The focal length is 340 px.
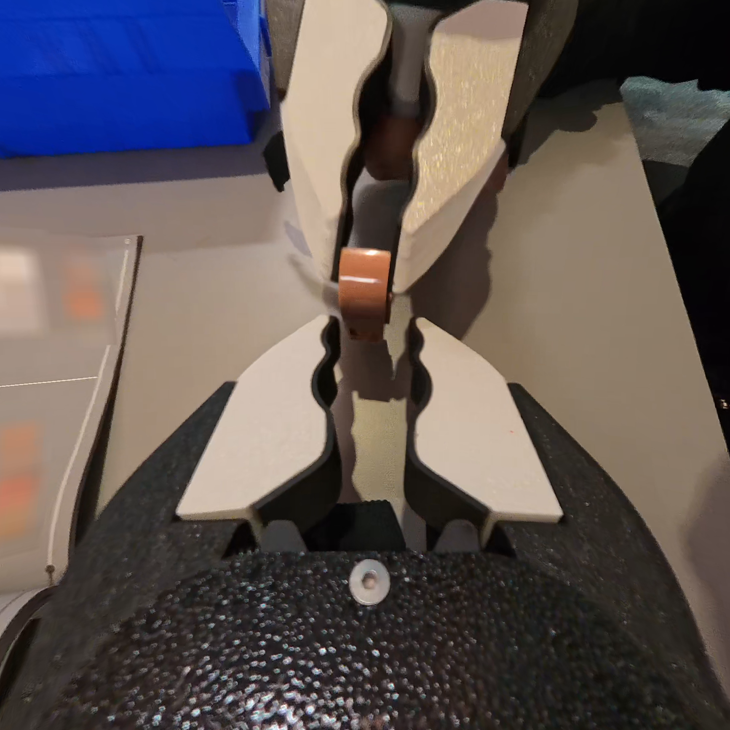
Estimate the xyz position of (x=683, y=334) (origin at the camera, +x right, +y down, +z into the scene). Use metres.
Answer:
(0.185, -0.019, 0.192)

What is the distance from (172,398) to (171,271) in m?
0.080

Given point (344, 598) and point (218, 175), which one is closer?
point (344, 598)

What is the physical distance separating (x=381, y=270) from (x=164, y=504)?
0.082 metres

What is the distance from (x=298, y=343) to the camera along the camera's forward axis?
0.108m

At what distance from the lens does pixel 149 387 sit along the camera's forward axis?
0.594 feet

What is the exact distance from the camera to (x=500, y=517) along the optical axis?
0.062 m

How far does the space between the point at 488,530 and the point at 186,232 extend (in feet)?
0.766

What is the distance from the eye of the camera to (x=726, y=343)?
0.615 ft

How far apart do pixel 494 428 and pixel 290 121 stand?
10.7 cm

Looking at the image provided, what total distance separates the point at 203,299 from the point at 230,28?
0.142 metres

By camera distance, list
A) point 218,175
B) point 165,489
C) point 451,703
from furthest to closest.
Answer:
point 218,175
point 165,489
point 451,703

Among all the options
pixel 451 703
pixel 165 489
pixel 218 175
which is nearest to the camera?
pixel 451 703

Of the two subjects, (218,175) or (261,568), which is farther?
(218,175)

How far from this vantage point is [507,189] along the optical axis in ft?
0.746

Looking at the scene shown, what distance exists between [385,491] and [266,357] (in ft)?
0.315

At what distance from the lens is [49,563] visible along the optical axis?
0.475 feet

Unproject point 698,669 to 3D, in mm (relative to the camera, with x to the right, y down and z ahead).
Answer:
(44, 40, 45)

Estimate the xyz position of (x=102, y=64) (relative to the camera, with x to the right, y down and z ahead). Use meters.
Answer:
(-0.144, -0.165, 0.182)

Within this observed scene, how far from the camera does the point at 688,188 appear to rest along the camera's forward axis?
0.226m

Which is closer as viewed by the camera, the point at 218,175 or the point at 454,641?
the point at 454,641

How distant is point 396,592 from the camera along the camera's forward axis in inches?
1.95

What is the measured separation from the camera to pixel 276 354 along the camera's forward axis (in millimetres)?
104
